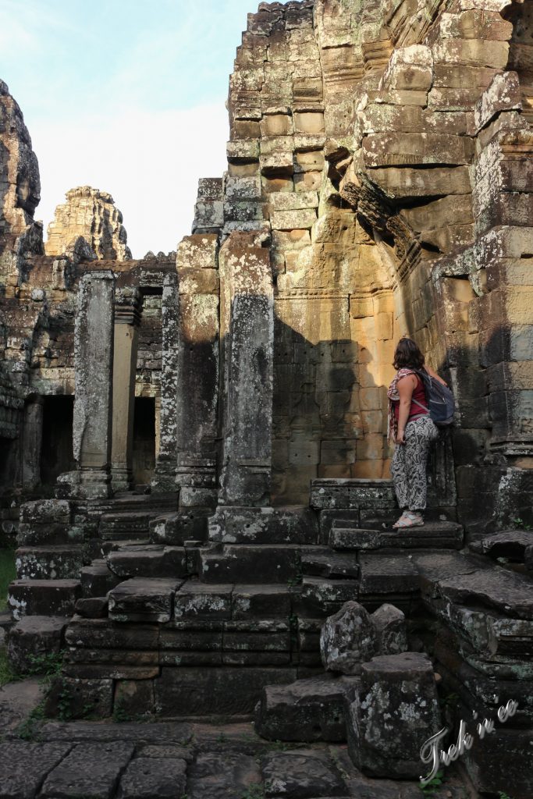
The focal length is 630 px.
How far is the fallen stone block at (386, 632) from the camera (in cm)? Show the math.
Edges: (385, 603), (393, 654)
True size ≈ 34.6 cm
Size in the image = √((393 − 385)² + (654 − 603)²) = 52 px
Distance = focal length × true size ÷ size in the image = 630 × 34.6 ÷ 52 = 419.2 cm
